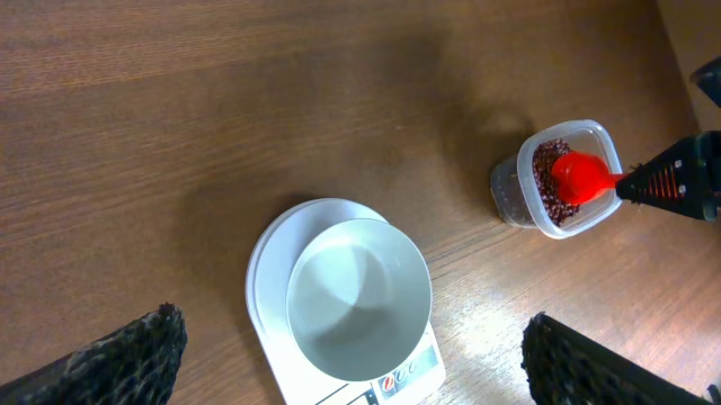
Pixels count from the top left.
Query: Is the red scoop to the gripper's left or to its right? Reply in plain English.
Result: I'm going with right.
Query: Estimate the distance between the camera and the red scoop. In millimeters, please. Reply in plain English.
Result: It's 410mm away.
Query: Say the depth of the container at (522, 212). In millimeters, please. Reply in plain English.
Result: Estimated at 413mm.
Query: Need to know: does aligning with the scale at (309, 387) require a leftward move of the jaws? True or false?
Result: True
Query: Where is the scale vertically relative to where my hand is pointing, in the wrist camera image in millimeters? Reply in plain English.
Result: 204mm down in the wrist view.
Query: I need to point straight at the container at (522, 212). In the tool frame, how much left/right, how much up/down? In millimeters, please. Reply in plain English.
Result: You'd move 182mm right and 119mm down.
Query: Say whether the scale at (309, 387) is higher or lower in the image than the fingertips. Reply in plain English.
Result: In the image, the scale at (309, 387) appears lower than the fingertips.
